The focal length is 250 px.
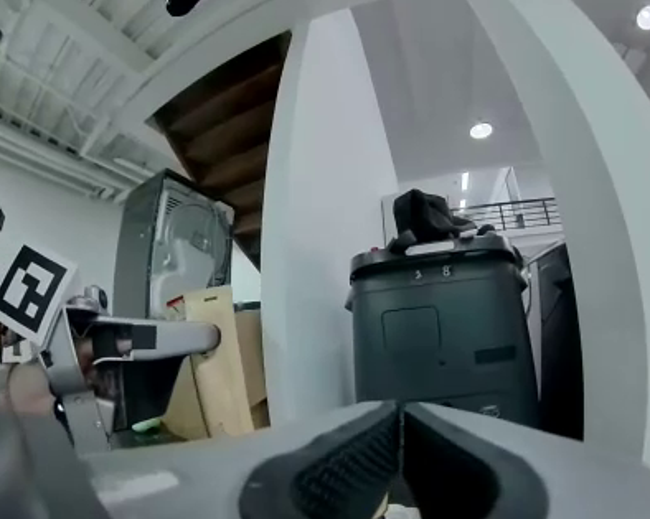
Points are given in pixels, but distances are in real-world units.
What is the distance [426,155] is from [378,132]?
4.354 meters

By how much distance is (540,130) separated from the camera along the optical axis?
46.4 cm

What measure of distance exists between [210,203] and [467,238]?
157.4 cm

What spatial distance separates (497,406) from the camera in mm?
481

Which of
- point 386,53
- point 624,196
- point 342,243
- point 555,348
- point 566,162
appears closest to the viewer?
point 624,196

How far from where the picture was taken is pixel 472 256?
1.987ft

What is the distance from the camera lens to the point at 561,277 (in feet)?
2.000

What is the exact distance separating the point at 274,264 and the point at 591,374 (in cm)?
88.7

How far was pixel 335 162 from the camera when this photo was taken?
1260 millimetres

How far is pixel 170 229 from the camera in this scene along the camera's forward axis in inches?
53.90

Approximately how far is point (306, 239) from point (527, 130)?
7046 mm

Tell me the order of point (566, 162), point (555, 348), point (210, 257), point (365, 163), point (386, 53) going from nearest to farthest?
1. point (566, 162)
2. point (555, 348)
3. point (210, 257)
4. point (365, 163)
5. point (386, 53)

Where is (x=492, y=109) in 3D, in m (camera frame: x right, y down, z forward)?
(3.609, -3.628, 4.474)

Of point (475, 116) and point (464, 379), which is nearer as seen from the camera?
point (464, 379)

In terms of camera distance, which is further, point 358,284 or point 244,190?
point 244,190

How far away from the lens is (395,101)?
494.7 cm

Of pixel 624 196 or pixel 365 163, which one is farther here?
pixel 365 163

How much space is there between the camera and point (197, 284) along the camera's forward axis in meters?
1.435

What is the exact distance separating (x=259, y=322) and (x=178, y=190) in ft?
3.642

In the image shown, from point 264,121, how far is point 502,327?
2.009 metres

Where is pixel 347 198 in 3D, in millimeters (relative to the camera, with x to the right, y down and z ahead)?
(113, -332, 1351)

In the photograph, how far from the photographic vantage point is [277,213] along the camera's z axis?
2.682ft

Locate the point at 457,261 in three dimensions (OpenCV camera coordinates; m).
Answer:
(0.362, 0.001, 0.621)
